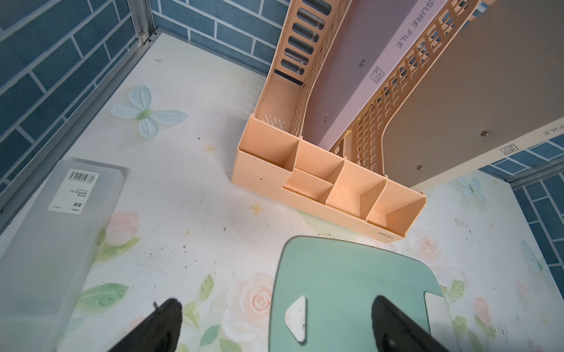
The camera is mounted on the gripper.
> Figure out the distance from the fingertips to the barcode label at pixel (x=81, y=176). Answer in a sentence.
The straight-line distance between the gripper tips and the barcode label at pixel (x=81, y=176) is 31.2 cm.
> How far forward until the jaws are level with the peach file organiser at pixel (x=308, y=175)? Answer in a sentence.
The along-axis distance from the fingertips to the peach file organiser at pixel (x=308, y=175) works out to 23.0 cm.
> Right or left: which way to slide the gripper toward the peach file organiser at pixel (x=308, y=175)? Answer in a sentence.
Horizontally, the peach file organiser at pixel (x=308, y=175) is offset from the gripper to the right.
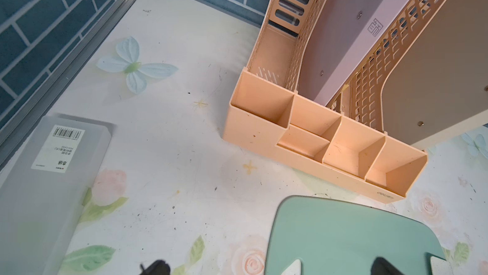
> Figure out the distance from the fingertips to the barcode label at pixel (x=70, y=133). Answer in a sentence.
The straight-line distance between the gripper tips and the barcode label at pixel (x=70, y=133) is 31.0 cm.
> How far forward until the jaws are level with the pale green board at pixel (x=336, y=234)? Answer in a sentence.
The along-axis distance from the fingertips to the pale green board works out to 17.8 cm.
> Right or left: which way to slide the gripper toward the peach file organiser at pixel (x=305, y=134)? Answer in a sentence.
Horizontally, the peach file organiser at pixel (x=305, y=134) is offset from the gripper to the right.
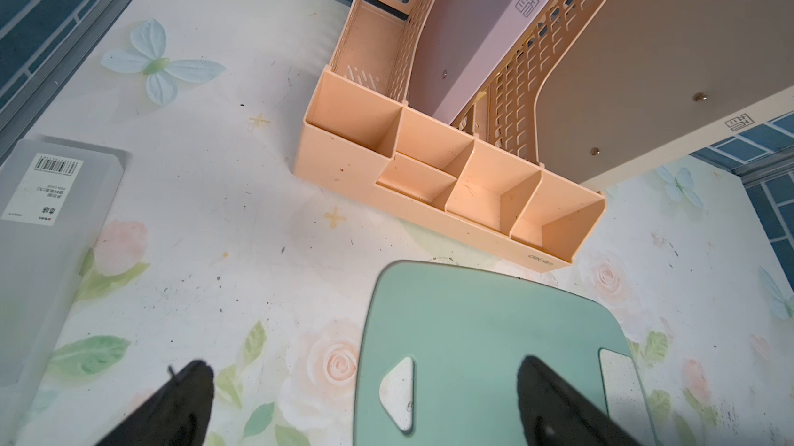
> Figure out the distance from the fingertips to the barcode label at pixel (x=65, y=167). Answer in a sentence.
The straight-line distance between the gripper tips and the barcode label at pixel (x=65, y=167) is 30.6 cm.
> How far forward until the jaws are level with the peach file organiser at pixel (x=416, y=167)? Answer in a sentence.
The along-axis distance from the fingertips to the peach file organiser at pixel (x=416, y=167) works out to 23.3 cm.
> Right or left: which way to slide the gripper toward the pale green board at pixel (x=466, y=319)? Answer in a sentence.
Horizontally, the pale green board is offset from the gripper to the right.
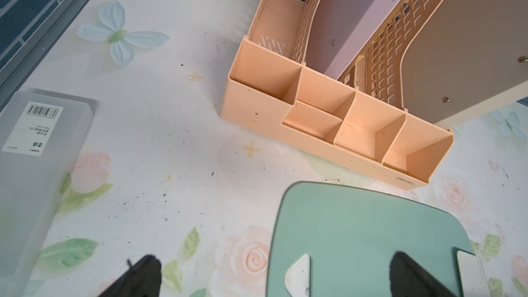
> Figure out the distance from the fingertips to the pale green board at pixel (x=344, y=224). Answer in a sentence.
The straight-line distance between the gripper tips and the pale green board is 27.5 cm.
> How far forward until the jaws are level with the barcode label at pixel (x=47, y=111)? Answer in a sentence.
The along-axis distance from the fingertips to the barcode label at pixel (x=47, y=111) works out to 17.9 cm.
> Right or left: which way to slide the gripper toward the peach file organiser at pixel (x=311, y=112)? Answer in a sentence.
Horizontally, the peach file organiser is offset from the gripper to the right.
